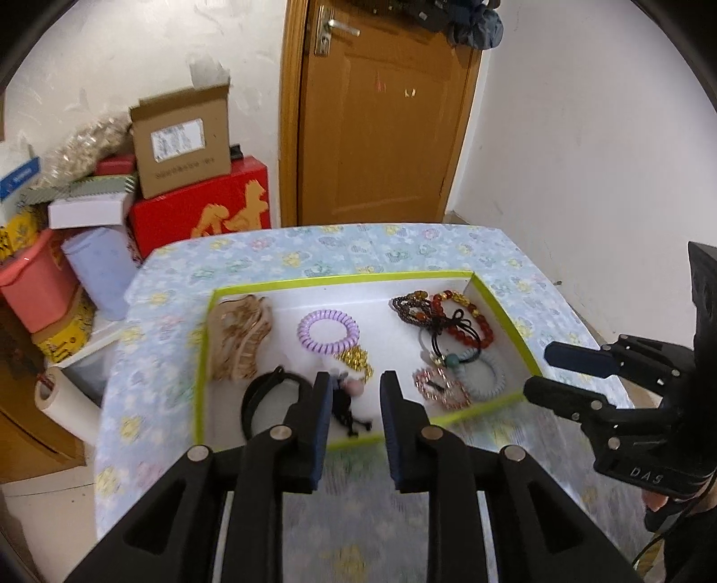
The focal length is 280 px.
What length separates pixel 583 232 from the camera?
2.805 ft

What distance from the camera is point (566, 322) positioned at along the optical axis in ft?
0.995

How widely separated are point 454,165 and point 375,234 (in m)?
1.147

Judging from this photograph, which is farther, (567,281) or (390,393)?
(567,281)

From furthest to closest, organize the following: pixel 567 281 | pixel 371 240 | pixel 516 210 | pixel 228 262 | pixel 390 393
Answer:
pixel 516 210
pixel 567 281
pixel 371 240
pixel 228 262
pixel 390 393

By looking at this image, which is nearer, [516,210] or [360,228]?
[360,228]

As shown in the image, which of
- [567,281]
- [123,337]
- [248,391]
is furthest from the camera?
[567,281]

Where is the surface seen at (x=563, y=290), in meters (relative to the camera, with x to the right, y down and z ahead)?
(0.999, -0.082, 1.041)

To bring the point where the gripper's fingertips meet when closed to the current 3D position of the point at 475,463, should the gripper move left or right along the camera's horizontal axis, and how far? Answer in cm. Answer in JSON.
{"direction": "right", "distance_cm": 3.7}

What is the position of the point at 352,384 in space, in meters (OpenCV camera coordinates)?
(-0.002, 0.059, 0.207)

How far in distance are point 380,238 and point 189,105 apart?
554 millimetres

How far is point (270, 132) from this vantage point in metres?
0.720

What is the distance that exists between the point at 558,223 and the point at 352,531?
4.408ft

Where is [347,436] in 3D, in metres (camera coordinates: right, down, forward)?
(-0.006, 0.094, 0.187)

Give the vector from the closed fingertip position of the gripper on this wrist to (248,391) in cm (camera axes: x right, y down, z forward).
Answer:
(-7.8, 2.7, 5.7)

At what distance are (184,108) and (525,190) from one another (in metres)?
1.357

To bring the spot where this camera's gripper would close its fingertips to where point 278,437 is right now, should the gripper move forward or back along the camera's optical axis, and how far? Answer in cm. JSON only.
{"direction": "back", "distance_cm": 5.6}

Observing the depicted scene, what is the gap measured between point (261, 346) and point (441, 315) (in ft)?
0.583

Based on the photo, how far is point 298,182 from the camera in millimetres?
892

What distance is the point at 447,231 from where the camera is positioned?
1.389ft

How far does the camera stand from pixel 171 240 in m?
0.605

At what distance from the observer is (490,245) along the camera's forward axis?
412 millimetres

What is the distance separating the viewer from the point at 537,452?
0.589 feet

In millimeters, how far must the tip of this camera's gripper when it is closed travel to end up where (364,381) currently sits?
94

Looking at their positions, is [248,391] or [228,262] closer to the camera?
[248,391]

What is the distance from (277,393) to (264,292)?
0.098 meters

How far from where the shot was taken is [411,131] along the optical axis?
3.136 feet
